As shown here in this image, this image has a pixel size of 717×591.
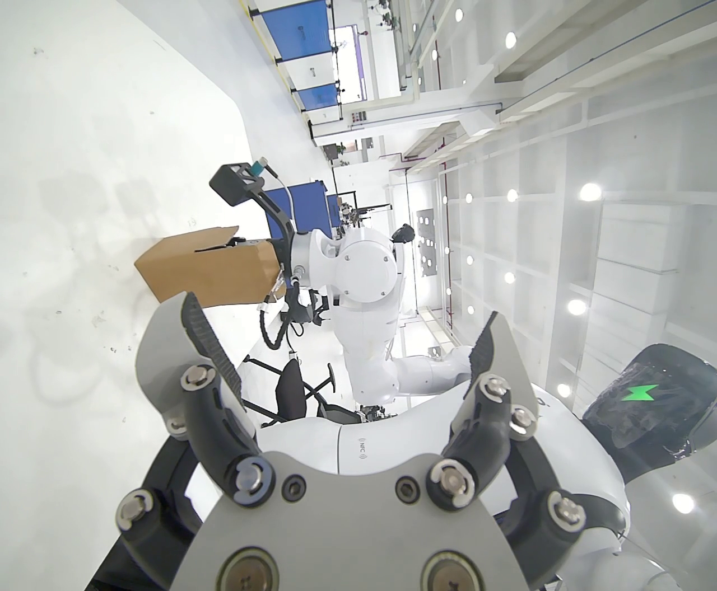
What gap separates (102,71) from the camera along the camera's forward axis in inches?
11.40

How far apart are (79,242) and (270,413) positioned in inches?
56.17

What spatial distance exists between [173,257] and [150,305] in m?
0.07

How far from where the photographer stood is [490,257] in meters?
6.34

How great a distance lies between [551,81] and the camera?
13.076 feet

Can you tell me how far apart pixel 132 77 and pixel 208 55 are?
2.81 m

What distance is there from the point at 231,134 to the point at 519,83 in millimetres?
6690

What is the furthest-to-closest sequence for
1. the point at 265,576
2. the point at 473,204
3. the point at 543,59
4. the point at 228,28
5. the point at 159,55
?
the point at 473,204, the point at 543,59, the point at 228,28, the point at 159,55, the point at 265,576

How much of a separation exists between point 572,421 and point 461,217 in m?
7.53

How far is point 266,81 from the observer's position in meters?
3.72

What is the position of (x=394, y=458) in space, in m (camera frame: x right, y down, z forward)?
(0.072, 0.248, 0.422)

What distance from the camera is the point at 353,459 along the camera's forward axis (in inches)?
16.92

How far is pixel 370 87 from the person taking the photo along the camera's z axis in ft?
18.62

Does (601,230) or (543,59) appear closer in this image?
(543,59)

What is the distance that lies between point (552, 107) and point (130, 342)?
6.55m

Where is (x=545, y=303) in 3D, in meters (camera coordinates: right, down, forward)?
(4.110, -0.003, 5.488)

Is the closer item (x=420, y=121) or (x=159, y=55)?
(x=159, y=55)

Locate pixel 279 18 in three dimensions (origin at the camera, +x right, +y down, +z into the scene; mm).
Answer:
(-970, -3970, 3465)

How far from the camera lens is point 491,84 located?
489.6 cm

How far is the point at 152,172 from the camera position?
0.37 meters

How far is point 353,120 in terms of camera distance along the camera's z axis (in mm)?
5702

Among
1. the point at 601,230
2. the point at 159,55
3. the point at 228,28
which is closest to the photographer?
the point at 159,55

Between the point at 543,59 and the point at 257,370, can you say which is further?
the point at 543,59
